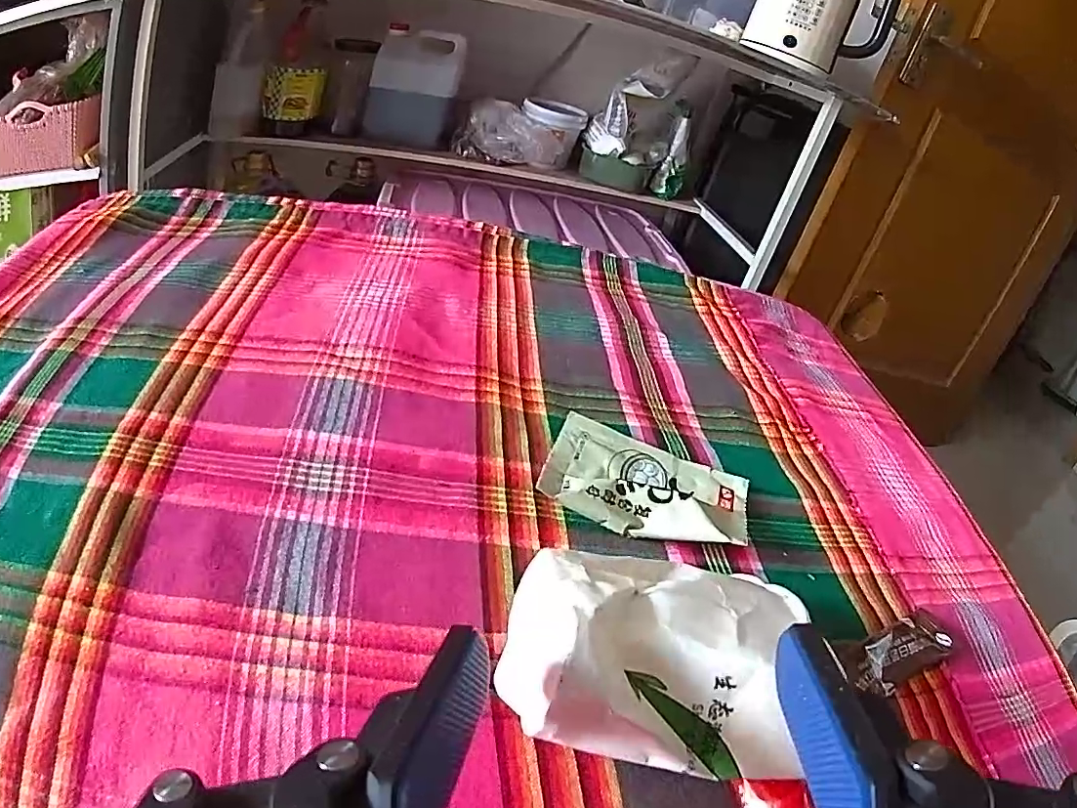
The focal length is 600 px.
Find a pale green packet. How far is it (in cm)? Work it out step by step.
Location: (647, 482)
Edge pixels: (549, 453), (748, 533)
Span in the image = √((748 − 549)² + (533 − 453)²) = 214 px
True span ≈ 8.1 cm
Distance = focal length × true span ÷ span in the image = 600 × 8.1 ÷ 214 = 22.7 cm
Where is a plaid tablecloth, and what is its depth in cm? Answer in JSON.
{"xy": [198, 492], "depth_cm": 16.0}
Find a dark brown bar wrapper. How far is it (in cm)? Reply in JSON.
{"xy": [907, 648], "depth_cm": 20.3}
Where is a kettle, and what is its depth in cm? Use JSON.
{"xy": [819, 13], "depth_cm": 63.8}
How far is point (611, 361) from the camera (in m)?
0.301
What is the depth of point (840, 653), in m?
0.197
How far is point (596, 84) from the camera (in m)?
1.034
